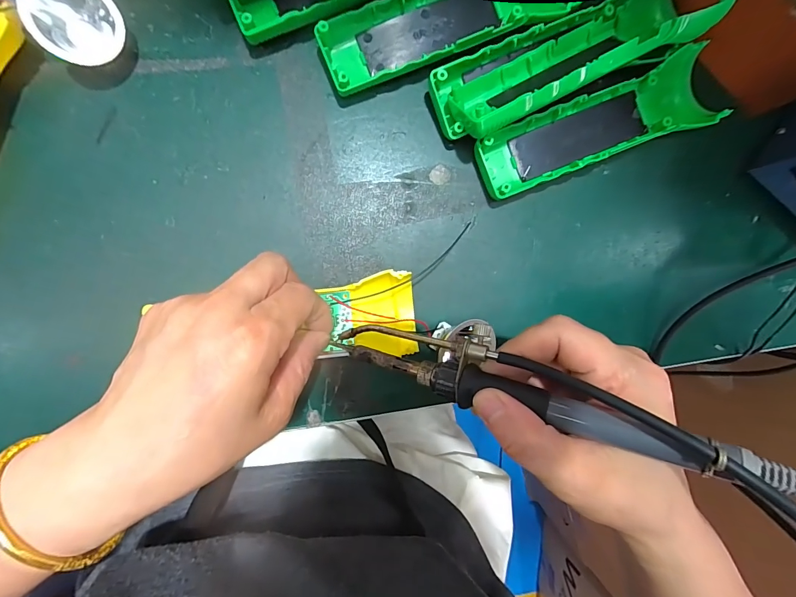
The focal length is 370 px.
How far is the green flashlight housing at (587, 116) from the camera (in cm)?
25.1
